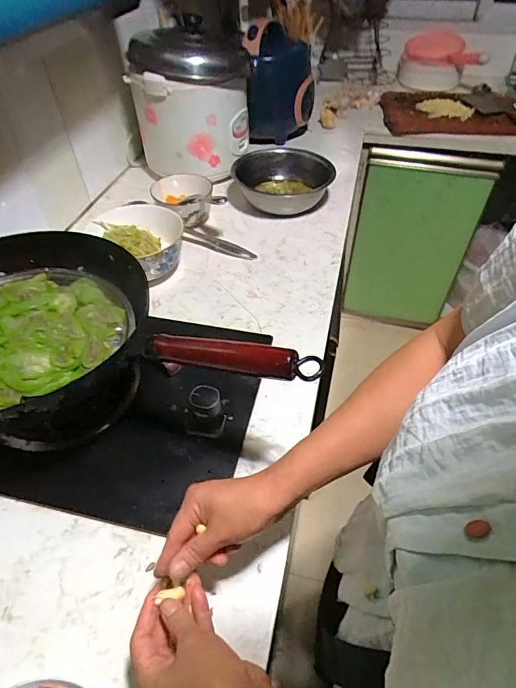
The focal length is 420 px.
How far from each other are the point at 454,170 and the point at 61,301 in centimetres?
119.5

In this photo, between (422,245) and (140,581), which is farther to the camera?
(422,245)

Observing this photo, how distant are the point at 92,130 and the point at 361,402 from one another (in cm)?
94.7

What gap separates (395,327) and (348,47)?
42.48 inches

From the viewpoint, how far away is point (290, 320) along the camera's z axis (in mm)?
694

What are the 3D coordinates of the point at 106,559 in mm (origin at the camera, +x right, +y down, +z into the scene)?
(-164, 234, 455)

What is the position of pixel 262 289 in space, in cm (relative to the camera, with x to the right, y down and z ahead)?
(0.8, -9.8, 75.6)

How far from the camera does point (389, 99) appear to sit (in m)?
1.374

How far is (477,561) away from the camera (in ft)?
0.592

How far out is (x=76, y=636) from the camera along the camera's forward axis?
0.407 m

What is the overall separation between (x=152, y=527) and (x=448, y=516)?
36.7 centimetres

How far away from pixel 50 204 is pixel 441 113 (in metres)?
1.104

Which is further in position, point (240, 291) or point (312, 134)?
point (312, 134)

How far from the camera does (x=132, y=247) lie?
735 mm

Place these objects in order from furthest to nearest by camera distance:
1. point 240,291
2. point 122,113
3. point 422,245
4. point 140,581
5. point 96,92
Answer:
point 422,245 → point 122,113 → point 96,92 → point 240,291 → point 140,581

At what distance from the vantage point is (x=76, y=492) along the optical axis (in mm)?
501

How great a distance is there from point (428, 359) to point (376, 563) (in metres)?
0.171

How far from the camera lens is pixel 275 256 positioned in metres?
0.820

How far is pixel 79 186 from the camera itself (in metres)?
0.908

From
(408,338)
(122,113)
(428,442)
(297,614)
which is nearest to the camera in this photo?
(428,442)

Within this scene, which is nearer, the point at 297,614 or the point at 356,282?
the point at 297,614

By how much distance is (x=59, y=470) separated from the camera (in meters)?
0.519

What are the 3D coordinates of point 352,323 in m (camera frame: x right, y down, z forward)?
(0.391, -0.083, 1.716)
